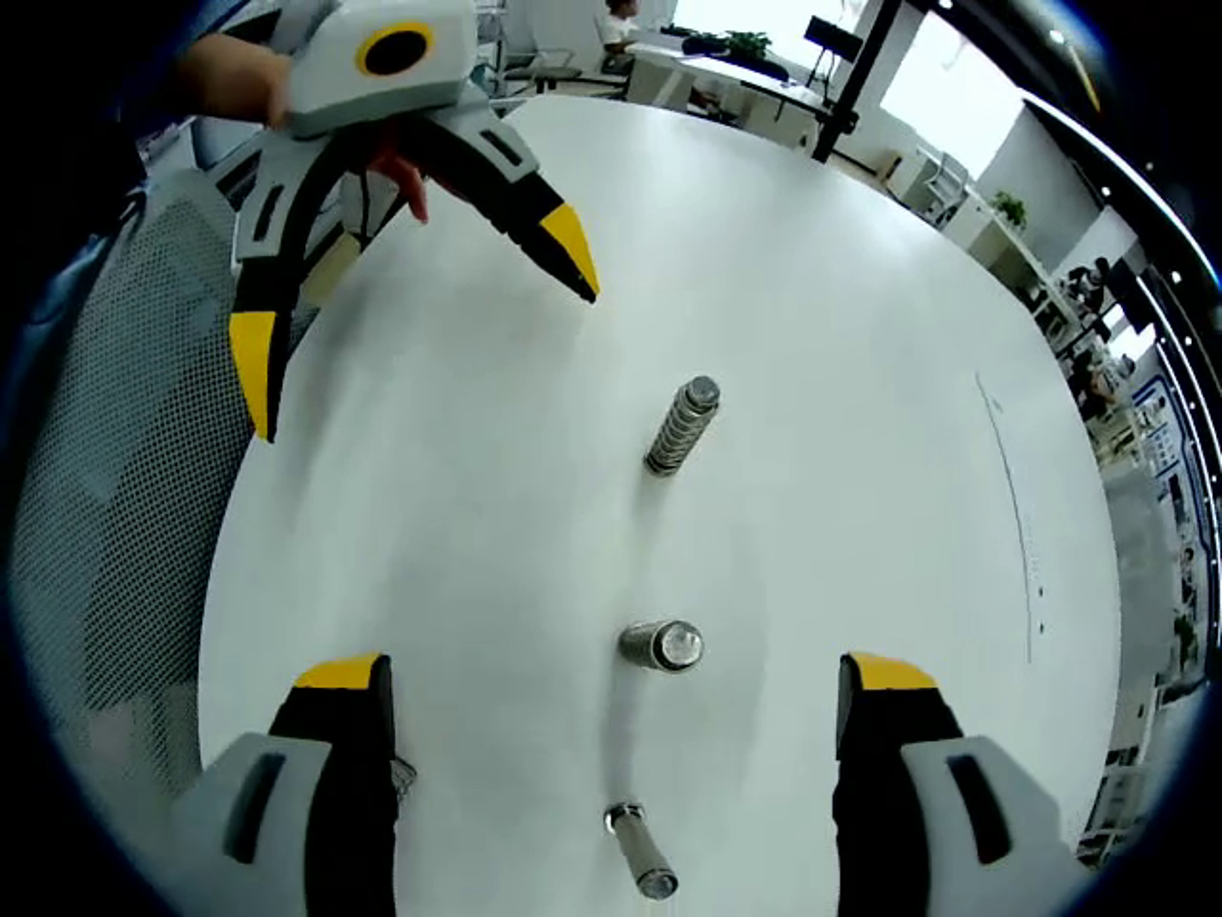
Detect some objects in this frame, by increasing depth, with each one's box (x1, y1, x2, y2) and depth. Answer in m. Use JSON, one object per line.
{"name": "silver metal cylinder", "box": [619, 621, 703, 672], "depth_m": 0.100}
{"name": "silver metal cylinder", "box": [643, 376, 720, 476], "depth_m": 0.133}
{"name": "white desk", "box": [199, 96, 1119, 917], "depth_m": 0.169}

